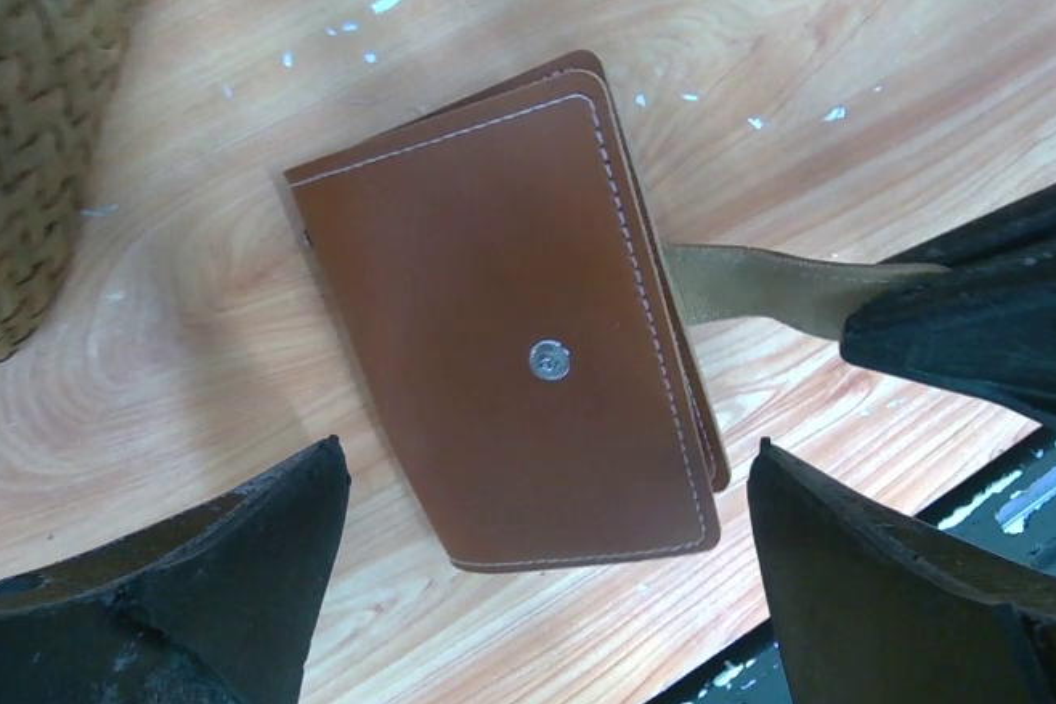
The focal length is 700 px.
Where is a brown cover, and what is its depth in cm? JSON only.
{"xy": [474, 217], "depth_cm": 13.4}
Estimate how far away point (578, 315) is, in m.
0.137
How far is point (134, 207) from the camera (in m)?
0.151
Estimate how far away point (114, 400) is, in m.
0.158
